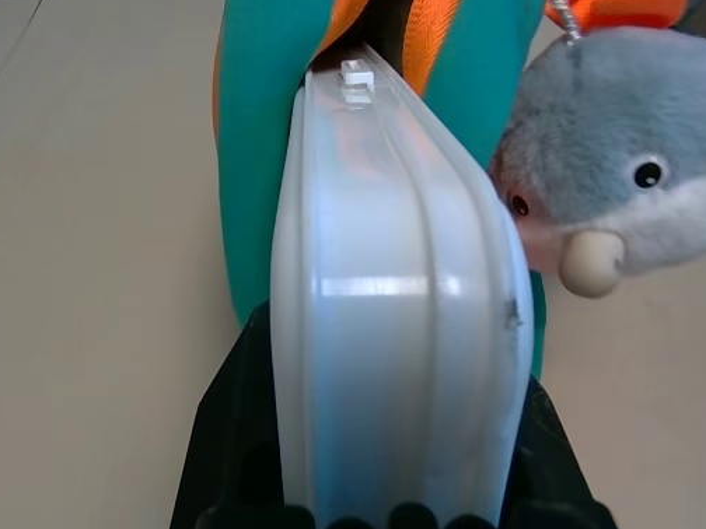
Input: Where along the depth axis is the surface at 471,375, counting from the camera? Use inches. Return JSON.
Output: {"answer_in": 2.6}
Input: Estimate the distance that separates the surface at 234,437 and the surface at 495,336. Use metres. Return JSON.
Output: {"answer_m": 0.038}
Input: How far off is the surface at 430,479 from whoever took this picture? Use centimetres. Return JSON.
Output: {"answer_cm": 7.1}
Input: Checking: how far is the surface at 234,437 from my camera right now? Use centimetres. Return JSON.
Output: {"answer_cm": 7.6}
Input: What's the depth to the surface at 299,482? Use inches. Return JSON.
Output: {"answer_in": 2.8}
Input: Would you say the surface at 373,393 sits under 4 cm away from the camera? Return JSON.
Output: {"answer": false}
